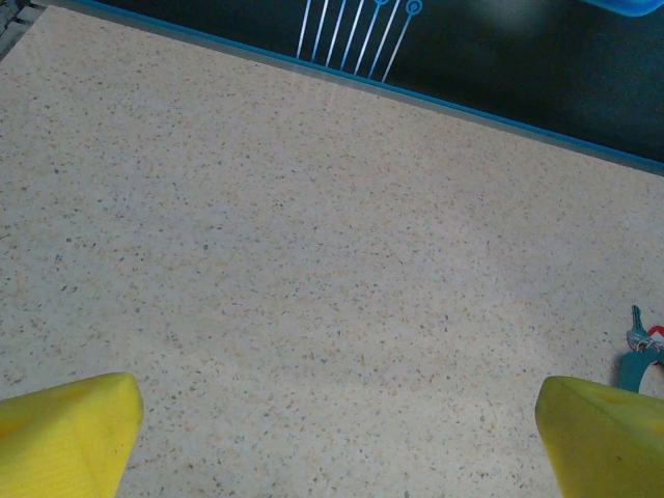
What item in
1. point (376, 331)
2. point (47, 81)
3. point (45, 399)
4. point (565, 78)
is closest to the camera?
point (45, 399)

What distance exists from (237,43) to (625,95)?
482 mm

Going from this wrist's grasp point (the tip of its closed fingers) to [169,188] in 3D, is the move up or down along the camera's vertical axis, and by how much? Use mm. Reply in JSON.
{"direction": "up", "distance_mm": 86}

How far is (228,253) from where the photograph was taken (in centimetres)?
32.8

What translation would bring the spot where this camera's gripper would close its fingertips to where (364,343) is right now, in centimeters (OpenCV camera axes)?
(2.5, 4.1, 22.6)

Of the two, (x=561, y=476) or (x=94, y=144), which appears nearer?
(x=561, y=476)

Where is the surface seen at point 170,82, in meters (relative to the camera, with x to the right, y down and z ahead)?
(-0.163, -0.168, 0.405)

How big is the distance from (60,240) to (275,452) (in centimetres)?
22.0

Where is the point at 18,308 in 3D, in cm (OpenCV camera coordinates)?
(-21.1, 4.1, 26.9)

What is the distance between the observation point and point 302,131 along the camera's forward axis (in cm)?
41.7

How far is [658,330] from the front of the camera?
1.324ft

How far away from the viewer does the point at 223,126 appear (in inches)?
15.51

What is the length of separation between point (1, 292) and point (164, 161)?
0.16m

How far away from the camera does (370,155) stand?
42.5cm

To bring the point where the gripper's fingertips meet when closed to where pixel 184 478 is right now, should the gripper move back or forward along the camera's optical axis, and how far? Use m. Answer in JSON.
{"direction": "forward", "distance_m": 0.153}

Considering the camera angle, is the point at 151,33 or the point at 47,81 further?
the point at 151,33

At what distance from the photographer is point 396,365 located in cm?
31.7

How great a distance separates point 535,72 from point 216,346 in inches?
18.75

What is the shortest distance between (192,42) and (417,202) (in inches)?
12.24

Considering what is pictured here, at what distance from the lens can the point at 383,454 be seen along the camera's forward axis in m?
0.28

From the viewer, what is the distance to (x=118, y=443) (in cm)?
8.7

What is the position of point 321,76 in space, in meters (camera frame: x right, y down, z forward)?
(-0.013, -0.204, 0.477)

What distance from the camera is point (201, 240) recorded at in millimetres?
328

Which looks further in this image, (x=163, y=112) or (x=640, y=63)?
(x=640, y=63)

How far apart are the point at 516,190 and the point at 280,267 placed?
29.1 cm

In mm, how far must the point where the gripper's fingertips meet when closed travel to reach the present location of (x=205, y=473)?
206

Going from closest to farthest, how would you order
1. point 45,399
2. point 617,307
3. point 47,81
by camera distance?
point 45,399 → point 47,81 → point 617,307
